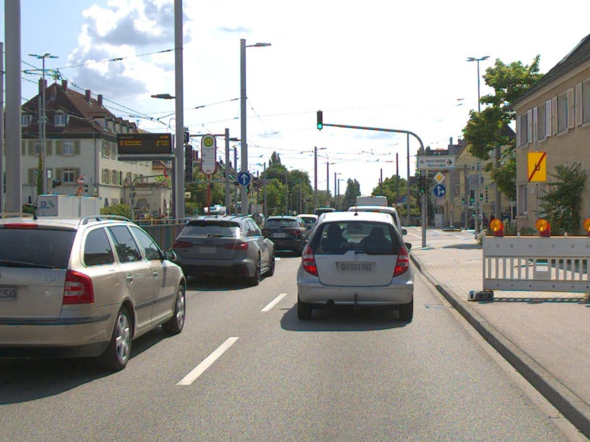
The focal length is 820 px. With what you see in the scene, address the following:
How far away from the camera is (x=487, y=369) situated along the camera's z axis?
830cm

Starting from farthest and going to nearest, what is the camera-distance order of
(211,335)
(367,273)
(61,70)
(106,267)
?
(61,70) > (367,273) > (211,335) > (106,267)

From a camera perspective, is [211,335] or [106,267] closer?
[106,267]

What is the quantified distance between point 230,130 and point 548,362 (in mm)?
26142

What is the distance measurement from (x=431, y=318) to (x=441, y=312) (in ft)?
2.40

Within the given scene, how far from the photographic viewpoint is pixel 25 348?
7.12 meters

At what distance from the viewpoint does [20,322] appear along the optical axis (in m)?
7.21

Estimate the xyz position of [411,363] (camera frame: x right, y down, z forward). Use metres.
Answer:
(1.22, 1.43, 8.59)

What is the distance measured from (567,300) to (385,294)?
3.84 metres

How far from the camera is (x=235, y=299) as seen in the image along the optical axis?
1547cm

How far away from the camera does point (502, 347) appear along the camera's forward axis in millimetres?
9634

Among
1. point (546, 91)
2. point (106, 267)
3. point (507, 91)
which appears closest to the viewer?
point (106, 267)

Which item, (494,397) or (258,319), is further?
(258,319)

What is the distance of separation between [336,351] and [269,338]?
4.31 ft

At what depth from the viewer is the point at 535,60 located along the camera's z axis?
1532 inches

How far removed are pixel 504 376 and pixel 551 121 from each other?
79.6ft

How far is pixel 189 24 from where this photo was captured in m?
25.8

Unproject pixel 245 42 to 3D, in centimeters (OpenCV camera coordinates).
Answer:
(-223, -762, 3693)

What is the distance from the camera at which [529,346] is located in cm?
898

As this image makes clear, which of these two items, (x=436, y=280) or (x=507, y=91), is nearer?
(x=436, y=280)

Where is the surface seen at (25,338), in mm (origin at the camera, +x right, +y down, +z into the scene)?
(-2267, 947, 7181)

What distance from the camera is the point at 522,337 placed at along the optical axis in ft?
32.0

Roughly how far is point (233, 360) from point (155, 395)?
168 centimetres
